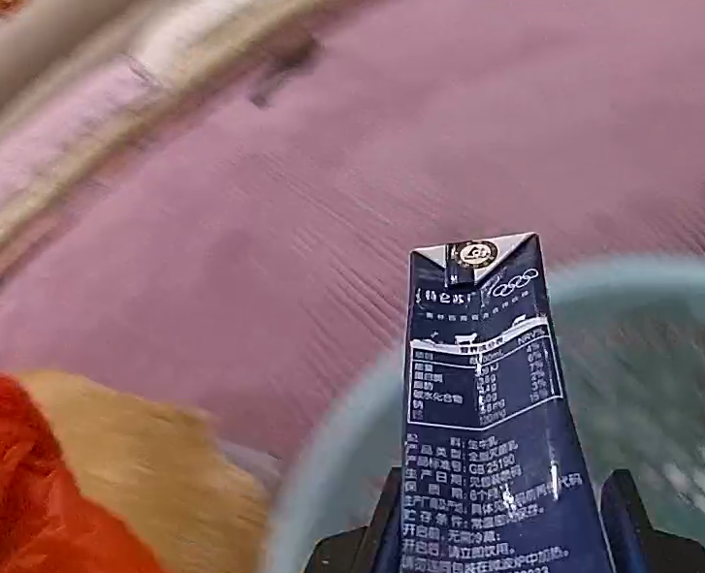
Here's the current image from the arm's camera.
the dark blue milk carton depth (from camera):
9.9 cm
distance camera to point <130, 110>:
151.3 cm
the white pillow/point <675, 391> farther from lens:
not in this picture
